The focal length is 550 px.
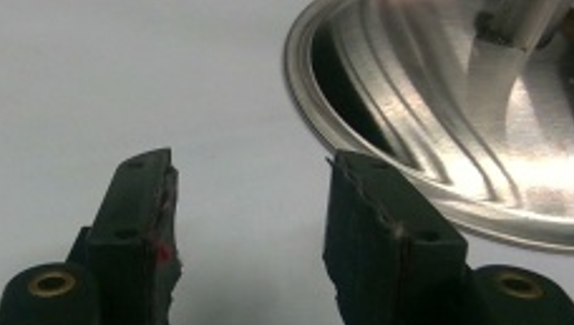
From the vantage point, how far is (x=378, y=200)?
8.7 centimetres

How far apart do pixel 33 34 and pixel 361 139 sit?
12.6 centimetres

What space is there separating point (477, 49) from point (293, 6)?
2.82 inches

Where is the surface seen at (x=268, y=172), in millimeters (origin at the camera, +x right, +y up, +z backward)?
(-6, -3, -163)

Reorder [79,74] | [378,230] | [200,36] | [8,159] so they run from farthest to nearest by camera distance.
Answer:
[200,36]
[79,74]
[8,159]
[378,230]

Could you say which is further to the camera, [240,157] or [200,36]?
[200,36]

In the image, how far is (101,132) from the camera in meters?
0.165

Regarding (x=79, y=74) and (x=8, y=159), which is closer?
(x=8, y=159)

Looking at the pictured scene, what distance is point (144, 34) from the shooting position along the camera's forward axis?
203mm

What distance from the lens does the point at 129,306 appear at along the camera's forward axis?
70mm

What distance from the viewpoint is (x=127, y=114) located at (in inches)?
6.76

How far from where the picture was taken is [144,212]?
2.99 inches

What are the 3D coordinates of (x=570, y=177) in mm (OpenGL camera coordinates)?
(81, -5, -173)

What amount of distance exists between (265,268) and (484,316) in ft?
0.253

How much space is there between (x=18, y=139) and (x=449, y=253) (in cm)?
13.3

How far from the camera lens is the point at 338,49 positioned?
204 millimetres

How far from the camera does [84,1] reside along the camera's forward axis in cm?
21.4

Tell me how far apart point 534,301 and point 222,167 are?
0.343 feet

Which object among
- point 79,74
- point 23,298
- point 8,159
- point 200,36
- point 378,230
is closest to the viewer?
point 23,298

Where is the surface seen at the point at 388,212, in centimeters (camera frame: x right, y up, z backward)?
(1.4, -0.7, -8.3)

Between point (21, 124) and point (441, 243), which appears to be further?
point (21, 124)

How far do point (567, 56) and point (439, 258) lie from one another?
167mm

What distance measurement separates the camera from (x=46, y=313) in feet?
0.195
